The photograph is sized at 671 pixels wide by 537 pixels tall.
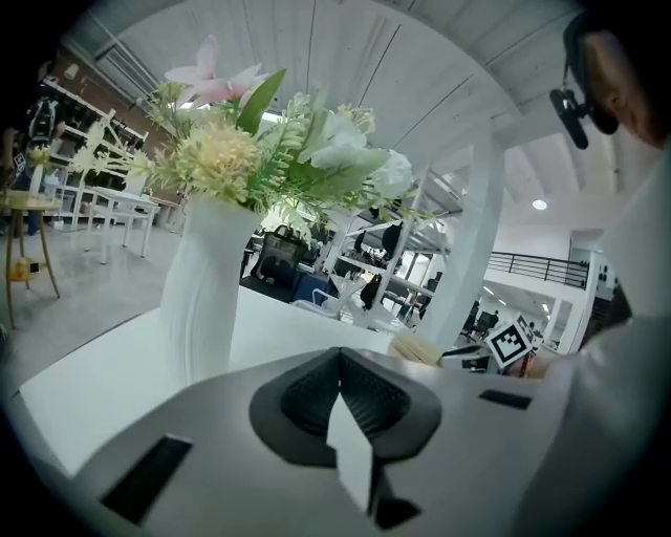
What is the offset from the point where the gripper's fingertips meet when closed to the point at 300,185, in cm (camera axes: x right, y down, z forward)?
(-3.7, -12.2, 0.9)

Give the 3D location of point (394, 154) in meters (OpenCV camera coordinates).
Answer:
(0.049, -0.095, 0.110)

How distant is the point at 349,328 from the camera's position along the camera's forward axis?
0.549 m

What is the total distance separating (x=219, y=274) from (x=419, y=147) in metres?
2.694

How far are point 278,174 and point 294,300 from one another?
61.58 inches

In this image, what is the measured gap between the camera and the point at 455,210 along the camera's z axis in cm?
126.4

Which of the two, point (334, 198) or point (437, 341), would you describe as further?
point (437, 341)

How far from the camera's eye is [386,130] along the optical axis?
171.5cm

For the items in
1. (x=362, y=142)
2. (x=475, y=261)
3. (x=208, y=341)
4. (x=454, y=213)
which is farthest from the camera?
(x=454, y=213)

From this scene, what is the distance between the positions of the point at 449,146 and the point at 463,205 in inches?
43.33

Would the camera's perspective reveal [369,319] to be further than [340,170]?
Yes

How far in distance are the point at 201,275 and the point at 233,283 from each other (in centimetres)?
3.3

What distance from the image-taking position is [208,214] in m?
0.098

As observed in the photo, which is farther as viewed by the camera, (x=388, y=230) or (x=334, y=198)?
(x=388, y=230)

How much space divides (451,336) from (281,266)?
1719mm

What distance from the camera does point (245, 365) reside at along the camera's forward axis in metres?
0.227

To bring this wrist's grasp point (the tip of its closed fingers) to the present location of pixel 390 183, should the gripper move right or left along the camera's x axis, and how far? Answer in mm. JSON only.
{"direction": "right", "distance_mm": 37}

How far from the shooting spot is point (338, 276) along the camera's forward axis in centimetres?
272.0

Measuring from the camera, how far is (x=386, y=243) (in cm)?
107.4

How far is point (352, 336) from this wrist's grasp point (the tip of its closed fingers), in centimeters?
43.5

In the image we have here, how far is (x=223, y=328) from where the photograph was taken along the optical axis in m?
0.138

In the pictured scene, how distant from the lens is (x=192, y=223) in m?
0.096

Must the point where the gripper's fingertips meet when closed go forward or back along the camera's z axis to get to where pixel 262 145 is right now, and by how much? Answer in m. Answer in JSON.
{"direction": "back", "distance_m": 0.021}

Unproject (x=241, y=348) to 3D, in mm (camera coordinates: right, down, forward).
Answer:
(-180, 154, 259)

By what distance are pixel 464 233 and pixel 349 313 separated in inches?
47.95

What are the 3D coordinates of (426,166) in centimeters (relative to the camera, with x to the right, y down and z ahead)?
(70.7, -79.7, 99.9)

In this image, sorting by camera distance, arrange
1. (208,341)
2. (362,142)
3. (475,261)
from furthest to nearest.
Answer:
(475,261), (208,341), (362,142)
